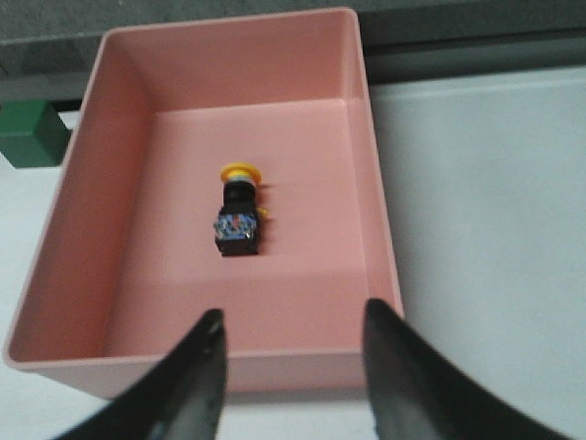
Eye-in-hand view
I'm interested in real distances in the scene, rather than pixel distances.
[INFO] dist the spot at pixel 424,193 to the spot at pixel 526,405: 19.2 centimetres
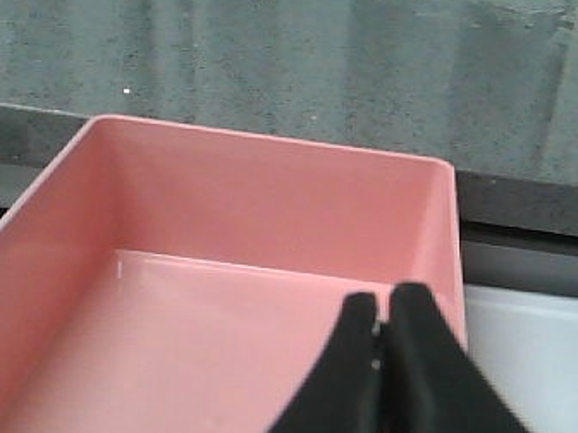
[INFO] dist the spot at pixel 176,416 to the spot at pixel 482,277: 24.6 centimetres
